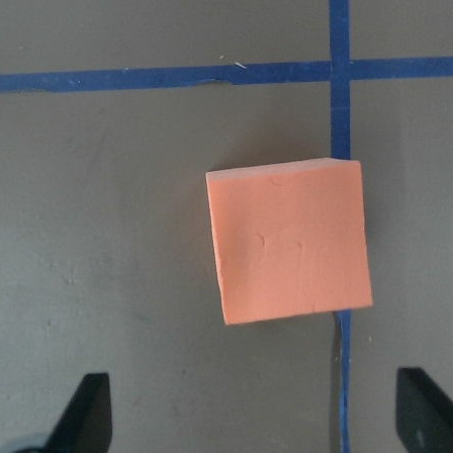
move to the orange block at <286, 219> in tool frame	Right: 0.02 m, up: 0.05 m and forward: 0.03 m
